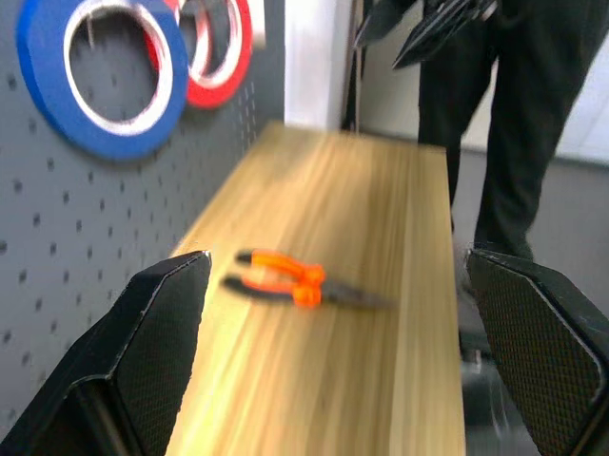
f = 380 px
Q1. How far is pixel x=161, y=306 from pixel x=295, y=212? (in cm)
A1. 37.3 cm.

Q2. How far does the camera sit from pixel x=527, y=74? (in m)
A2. 0.769 m.

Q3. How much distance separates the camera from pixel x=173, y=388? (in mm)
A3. 76 mm.

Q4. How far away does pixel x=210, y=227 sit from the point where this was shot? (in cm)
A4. 41.1 cm.

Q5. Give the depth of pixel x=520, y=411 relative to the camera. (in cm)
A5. 7.7 cm.

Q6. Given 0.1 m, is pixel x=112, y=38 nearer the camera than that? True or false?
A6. False.

